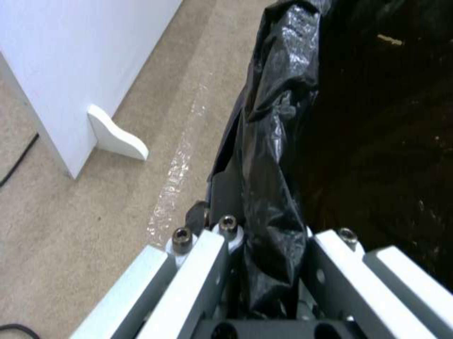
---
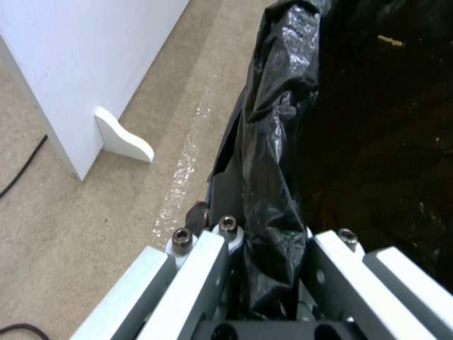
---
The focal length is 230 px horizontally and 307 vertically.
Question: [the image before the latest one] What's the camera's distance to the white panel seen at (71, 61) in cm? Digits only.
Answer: 48.6

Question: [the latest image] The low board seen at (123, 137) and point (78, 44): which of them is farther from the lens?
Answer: low board seen at (123, 137)

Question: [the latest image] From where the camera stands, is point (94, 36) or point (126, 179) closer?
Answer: point (94, 36)

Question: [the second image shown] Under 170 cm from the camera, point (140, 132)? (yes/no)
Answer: Yes

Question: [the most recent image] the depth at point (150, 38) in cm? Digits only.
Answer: 77.1

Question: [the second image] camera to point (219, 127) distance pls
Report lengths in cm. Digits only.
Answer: 73.0

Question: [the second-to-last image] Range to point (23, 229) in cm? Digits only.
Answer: 51.8

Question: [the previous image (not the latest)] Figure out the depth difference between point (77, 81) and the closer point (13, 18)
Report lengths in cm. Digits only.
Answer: 14.9

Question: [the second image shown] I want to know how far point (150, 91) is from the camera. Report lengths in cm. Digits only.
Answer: 77.1

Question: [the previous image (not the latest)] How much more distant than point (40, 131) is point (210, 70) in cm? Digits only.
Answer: 38.9

